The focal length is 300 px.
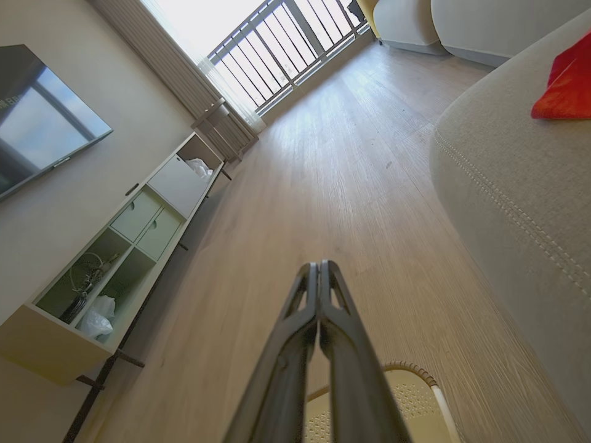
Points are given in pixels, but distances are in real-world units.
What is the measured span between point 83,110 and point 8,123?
0.539 metres

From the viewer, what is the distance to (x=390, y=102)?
5.222ft

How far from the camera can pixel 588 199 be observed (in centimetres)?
19.6

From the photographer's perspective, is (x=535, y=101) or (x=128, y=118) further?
(x=128, y=118)

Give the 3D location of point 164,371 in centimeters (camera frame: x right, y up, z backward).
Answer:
(-50.3, -58.3, -120.4)

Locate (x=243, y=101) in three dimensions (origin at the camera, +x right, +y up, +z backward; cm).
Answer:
(-57.9, 134.4, -346.2)

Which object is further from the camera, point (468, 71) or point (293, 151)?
point (293, 151)

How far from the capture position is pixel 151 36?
3022 millimetres

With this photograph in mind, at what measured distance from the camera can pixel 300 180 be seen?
1.668 m

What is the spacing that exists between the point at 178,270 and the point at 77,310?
2.309ft

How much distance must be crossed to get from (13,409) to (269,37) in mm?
3510

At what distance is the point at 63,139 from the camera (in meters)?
1.873

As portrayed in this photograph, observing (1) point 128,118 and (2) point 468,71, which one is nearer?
(2) point 468,71

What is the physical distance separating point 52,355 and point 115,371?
0.386 m

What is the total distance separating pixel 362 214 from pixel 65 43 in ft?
9.160

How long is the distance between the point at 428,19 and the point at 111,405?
224.3 centimetres

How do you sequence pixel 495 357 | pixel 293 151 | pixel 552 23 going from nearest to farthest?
pixel 495 357 < pixel 552 23 < pixel 293 151

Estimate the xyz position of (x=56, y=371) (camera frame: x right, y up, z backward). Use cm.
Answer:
(-97.2, -61.1, -127.1)

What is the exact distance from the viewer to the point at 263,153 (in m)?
2.728

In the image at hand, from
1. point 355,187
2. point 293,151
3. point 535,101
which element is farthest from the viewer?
point 293,151

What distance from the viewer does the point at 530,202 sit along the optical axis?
237 mm

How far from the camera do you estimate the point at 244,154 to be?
3.276m

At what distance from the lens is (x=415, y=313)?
0.641 meters
